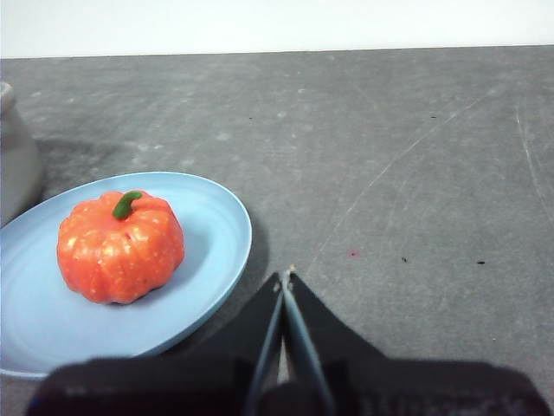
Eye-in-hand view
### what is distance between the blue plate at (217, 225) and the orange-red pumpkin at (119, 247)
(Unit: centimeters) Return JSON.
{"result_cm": 9.7}

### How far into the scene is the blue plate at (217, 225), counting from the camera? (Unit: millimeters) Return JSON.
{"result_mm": 324}

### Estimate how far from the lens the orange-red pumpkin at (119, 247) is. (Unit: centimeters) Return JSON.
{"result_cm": 23.7}

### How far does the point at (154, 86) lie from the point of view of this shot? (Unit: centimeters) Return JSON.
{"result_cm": 61.6}

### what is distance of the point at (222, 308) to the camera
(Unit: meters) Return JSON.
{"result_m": 0.262}

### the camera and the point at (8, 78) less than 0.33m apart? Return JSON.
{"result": false}

